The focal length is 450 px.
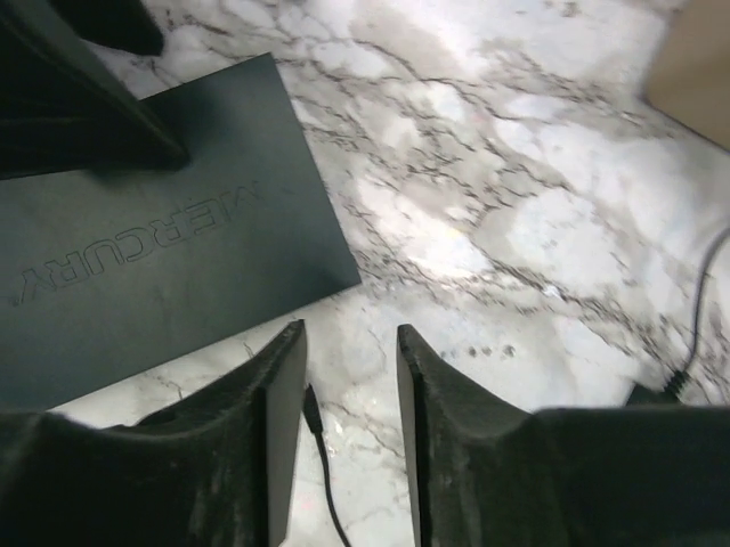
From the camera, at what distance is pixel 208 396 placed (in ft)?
0.286

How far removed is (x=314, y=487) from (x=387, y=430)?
0.155ft

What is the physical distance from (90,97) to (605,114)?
217mm

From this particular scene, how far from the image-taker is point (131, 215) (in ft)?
0.577

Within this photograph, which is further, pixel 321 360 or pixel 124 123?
pixel 321 360

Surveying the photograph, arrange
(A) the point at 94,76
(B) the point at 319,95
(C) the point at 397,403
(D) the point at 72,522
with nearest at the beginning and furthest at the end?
(D) the point at 72,522
(A) the point at 94,76
(B) the point at 319,95
(C) the point at 397,403

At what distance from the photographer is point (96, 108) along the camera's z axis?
0.425 feet

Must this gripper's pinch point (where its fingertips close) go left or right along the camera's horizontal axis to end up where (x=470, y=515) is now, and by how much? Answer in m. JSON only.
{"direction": "right", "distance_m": 0.019}

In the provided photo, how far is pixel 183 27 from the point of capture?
0.191 meters

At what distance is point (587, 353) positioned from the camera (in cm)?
23.3

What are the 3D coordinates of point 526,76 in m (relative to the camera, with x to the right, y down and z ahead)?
(0.075, -0.095, 0.210)

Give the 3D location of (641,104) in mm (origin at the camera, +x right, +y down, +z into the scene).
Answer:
(135, -85, 218)

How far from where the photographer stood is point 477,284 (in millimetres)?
221

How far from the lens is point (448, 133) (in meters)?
0.210

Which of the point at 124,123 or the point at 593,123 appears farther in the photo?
the point at 593,123

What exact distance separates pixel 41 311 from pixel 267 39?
5.82 inches

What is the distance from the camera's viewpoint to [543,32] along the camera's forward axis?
20.8 centimetres

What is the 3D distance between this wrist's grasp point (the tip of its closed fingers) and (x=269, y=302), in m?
0.052

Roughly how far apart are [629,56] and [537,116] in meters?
0.054

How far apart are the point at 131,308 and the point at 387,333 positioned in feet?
0.372

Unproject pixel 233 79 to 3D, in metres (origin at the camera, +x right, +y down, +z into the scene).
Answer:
(-0.053, -0.077, 0.173)

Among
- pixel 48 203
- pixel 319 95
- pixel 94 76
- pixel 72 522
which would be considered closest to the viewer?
pixel 72 522

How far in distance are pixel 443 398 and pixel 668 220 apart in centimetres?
20.8

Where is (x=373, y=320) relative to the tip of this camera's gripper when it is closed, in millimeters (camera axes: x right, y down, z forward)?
(8, 2, 69)

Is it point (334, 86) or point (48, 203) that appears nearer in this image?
point (48, 203)

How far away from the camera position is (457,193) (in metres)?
0.214

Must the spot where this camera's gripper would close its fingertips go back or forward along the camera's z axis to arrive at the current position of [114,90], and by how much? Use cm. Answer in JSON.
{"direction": "back", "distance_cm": 2.1}
